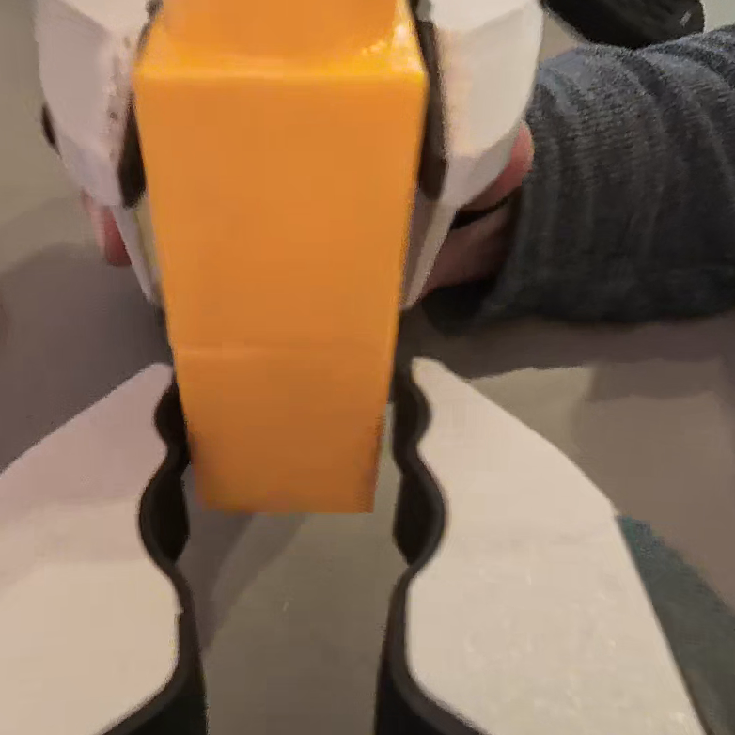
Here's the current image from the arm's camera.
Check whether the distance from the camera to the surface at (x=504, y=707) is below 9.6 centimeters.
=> yes
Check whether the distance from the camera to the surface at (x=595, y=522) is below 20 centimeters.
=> yes
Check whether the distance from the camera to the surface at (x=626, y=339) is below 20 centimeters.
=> no
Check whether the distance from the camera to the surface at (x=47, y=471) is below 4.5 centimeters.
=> no
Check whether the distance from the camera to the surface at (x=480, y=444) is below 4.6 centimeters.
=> no
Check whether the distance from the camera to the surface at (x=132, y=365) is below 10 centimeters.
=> no
